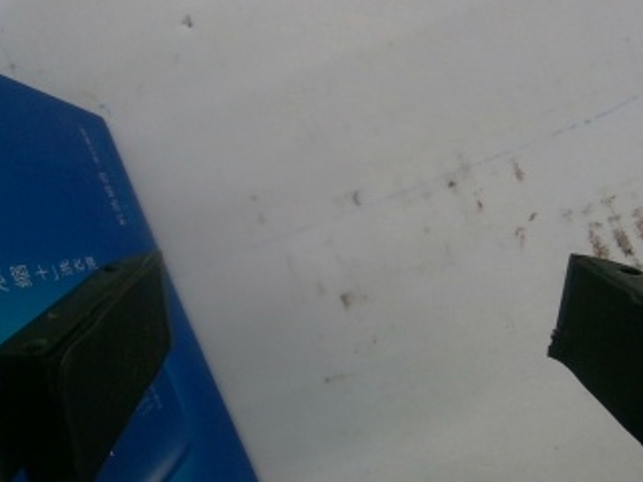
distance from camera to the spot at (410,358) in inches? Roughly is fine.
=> 9
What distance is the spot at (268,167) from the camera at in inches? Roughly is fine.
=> 9
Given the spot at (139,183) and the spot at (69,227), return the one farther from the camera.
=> spot at (139,183)
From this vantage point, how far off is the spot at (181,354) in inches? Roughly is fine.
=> 8
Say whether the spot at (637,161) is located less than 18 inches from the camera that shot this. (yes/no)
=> Yes.
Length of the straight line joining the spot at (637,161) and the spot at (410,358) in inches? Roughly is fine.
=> 6
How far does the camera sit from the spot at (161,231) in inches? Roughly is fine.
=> 9
